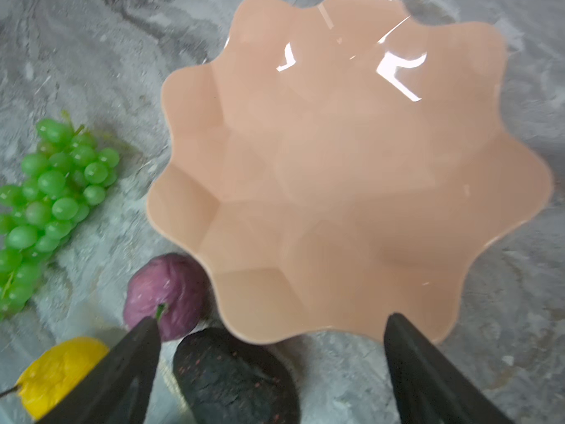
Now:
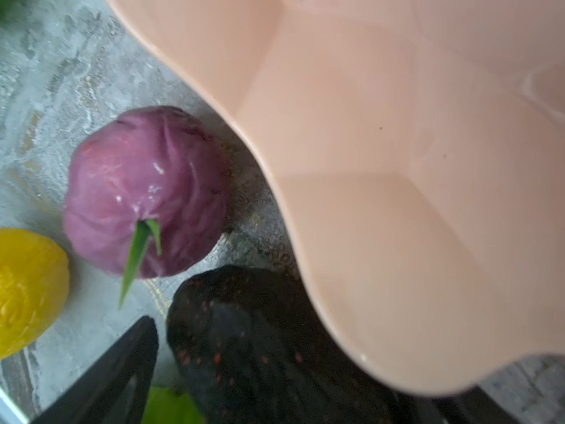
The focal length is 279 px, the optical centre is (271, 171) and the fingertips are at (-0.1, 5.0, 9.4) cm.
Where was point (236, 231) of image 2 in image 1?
[210, 318]
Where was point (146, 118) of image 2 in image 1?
[162, 259]
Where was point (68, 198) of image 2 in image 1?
[128, 301]
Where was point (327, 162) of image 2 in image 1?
[239, 265]
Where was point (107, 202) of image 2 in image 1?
[145, 299]
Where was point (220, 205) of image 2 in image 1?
[197, 299]
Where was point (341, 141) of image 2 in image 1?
[245, 256]
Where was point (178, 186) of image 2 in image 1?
[175, 287]
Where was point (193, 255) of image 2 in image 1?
[183, 324]
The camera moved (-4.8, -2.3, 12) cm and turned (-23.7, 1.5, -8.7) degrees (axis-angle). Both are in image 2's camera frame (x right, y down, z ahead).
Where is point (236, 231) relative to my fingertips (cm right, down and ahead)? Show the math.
Same point in image 1: (210, 318)
Lens distortion: small, but non-square pixels can throw off triangulation
Depth ≈ 12.9 cm
Right of the camera ≈ -1.6 cm
Down from the camera ≈ 2.6 cm
Offset = (right, down, depth) − fingertips = (-1.6, 2.6, 12.9) − (-0.1, 5.0, 9.4) = (-1.5, -2.4, 3.5) cm
Between the fingers? no
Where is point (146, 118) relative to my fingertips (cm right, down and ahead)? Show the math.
Same point in image 1: (162, 259)
Lens distortion: small
Corrected for the turn = (162, 259) rotated by (23.7, -1.5, 8.7) degrees = (154, 124)
Shift in x = 154 − 146 = 8 px, too small to triangulate
Depth ≈ 8.8 cm
Right of the camera = (x − centre x) × depth / focal length = (146 − 271) × 8.8 / 279 = -3.9 cm
Down from the camera = (y − centre y) × depth / focal length = (118 − 171) × 8.8 / 279 = -1.7 cm
Offset = (right, down, depth) − fingertips = (-3.9, -1.7, 8.8) − (-0.1, 5.0, 9.4) = (-3.8, -6.7, -0.6) cm
Between the fingers? no
